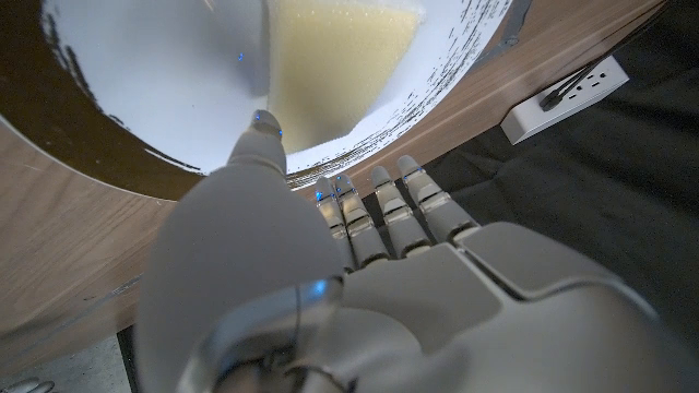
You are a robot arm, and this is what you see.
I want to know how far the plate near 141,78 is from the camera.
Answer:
~10.8 cm.
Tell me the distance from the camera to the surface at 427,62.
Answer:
~18.6 cm.
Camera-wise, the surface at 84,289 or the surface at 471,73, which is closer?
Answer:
The surface at 471,73.
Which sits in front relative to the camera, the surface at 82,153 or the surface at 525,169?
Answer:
The surface at 82,153.
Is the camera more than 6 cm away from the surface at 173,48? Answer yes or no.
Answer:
Yes.
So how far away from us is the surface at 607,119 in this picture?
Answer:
~41.1 cm.
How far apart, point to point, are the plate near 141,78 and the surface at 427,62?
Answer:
~17.9 cm.
